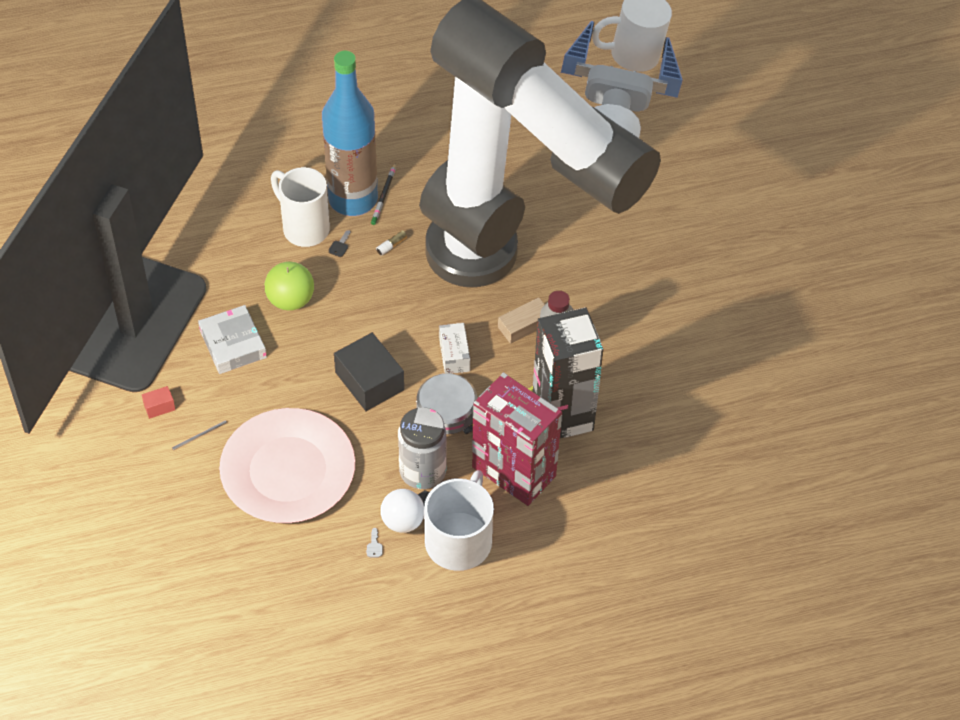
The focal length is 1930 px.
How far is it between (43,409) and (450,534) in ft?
1.89

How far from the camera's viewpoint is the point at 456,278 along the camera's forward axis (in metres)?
2.83

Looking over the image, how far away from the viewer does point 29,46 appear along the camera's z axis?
3.11 metres

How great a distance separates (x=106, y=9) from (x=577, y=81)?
78.3 cm

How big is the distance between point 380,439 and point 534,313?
0.30 meters

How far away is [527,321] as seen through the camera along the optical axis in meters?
2.78

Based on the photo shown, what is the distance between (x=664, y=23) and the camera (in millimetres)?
2799

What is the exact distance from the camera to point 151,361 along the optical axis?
9.022ft

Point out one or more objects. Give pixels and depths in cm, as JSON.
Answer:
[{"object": "monitor", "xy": [102, 235], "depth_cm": 259.0}, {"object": "jar", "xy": [422, 448], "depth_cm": 256.0}]

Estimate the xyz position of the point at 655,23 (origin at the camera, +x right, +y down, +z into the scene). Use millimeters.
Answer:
(254, -488, 2797)

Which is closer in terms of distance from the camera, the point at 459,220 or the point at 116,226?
the point at 116,226

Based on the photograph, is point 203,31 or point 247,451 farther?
point 203,31

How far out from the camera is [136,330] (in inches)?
108.93

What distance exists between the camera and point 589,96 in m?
2.77

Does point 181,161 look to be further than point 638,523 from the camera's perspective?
Yes

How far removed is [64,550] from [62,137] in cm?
73.9

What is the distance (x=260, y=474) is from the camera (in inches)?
104.40

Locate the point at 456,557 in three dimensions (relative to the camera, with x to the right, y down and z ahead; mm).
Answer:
(-31, 261, 2546)
